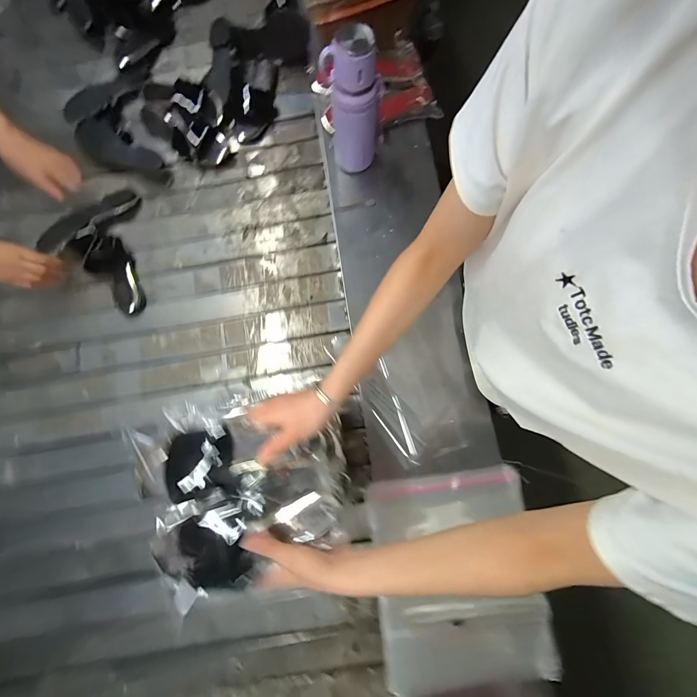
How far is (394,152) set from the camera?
2.291 feet

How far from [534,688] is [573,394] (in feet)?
2.09

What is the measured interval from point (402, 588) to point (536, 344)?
0.28 meters

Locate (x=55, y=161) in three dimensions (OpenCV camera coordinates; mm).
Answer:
(-565, -361, 616)

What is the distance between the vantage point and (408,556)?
33.9cm

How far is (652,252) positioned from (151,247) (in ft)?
2.77

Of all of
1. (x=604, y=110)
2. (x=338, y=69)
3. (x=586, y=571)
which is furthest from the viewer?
(x=338, y=69)

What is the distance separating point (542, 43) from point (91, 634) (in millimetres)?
980

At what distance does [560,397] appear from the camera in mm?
282

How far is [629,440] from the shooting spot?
0.22 meters

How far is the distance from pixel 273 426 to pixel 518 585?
0.30 m

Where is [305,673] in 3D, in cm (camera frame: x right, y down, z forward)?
(-7.5, 56.5, 55.6)

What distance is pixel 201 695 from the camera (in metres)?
0.58

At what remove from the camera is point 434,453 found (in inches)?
22.81

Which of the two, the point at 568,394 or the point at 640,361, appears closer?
the point at 640,361

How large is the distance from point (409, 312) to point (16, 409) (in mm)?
807

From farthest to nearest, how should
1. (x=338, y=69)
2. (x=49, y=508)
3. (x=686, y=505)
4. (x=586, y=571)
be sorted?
(x=49, y=508) → (x=338, y=69) → (x=586, y=571) → (x=686, y=505)

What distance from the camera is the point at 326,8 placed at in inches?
25.34

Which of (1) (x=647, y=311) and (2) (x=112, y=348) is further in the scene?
(2) (x=112, y=348)

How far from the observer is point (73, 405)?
65.2cm

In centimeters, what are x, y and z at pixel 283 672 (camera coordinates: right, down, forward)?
(-11.3, 56.3, 55.5)

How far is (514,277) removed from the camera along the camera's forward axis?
28.4 cm

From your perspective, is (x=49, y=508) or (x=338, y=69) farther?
(x=49, y=508)
